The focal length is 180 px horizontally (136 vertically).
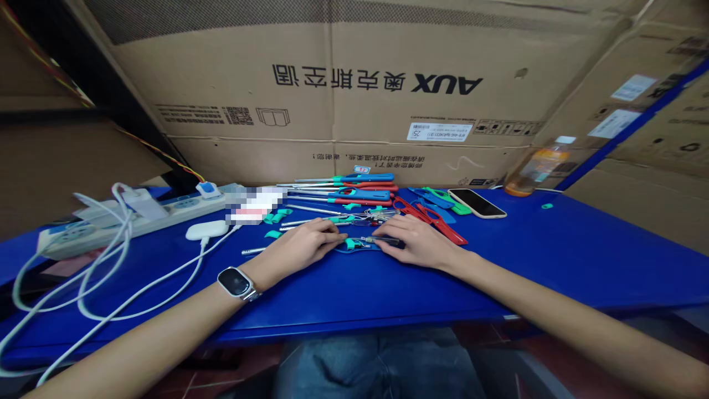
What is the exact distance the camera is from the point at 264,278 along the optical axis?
21.5 centimetres

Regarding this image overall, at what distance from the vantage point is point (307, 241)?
0.24 metres

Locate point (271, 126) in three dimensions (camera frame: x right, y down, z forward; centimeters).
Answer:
(-18.8, -20.4, 37.4)

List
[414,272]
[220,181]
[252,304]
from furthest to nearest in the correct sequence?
1. [220,181]
2. [414,272]
3. [252,304]

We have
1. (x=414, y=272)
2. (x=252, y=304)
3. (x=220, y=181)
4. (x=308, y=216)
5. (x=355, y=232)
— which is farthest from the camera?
(x=220, y=181)

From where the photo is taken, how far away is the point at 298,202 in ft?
1.47

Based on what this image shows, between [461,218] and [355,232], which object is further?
[461,218]

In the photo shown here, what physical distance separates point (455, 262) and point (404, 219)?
0.11 m

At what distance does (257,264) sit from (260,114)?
36.5cm

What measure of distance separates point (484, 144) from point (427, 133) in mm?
160

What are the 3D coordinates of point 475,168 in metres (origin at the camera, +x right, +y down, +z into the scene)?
(0.327, -0.116, 0.503)

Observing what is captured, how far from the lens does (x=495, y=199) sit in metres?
0.53

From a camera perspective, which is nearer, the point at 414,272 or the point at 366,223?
the point at 414,272

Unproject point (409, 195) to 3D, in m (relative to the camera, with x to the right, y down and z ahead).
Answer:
(0.135, -0.014, 0.492)

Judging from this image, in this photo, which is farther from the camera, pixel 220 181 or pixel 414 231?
pixel 220 181

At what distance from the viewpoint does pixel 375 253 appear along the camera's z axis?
30.2cm

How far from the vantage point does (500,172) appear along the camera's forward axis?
527mm

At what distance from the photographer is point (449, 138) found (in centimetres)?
42.2

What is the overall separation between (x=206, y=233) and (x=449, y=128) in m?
0.56

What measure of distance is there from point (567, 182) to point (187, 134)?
3.479ft

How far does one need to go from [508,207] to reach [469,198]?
9.6 centimetres

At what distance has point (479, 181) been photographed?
55.0cm

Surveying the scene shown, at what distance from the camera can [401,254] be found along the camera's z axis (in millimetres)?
268
